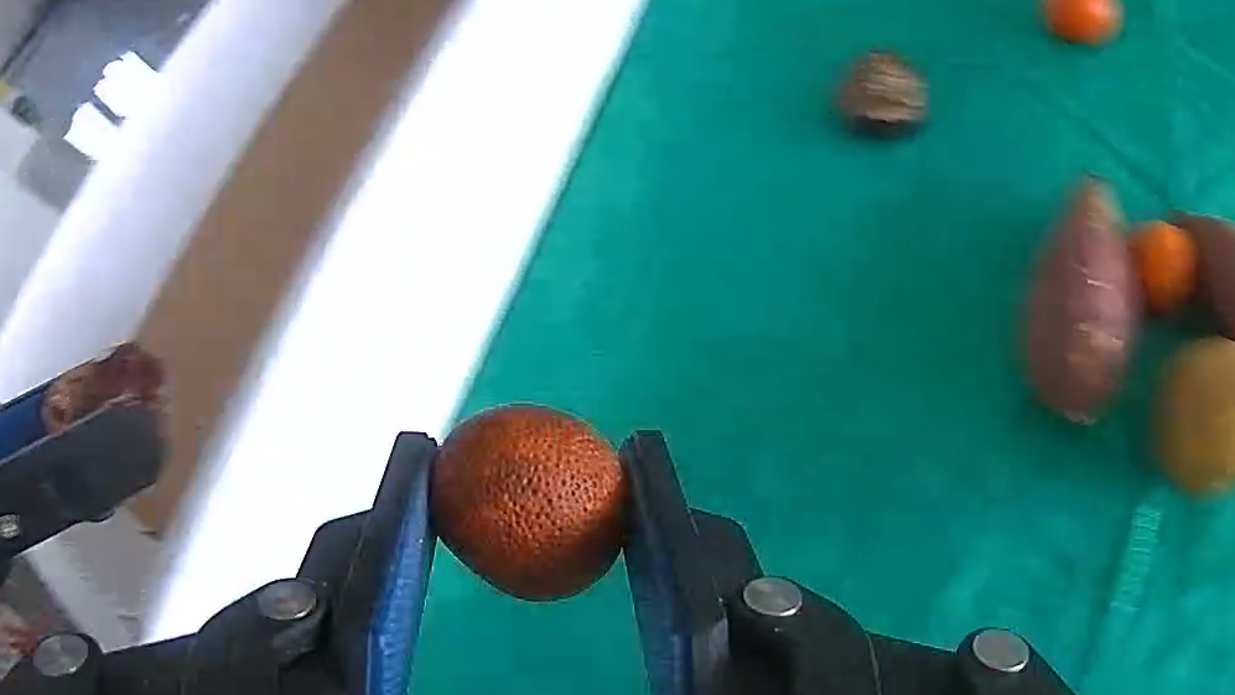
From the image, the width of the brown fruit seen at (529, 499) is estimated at 3 centimeters.
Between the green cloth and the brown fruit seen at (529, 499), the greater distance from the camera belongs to the green cloth.
